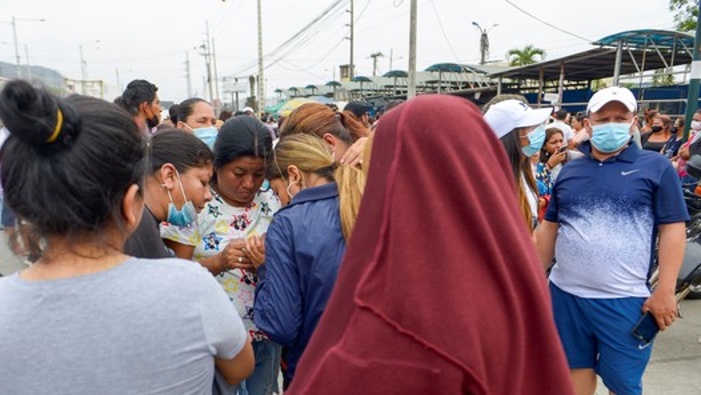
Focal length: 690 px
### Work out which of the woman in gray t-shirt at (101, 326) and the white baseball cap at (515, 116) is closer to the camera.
woman in gray t-shirt

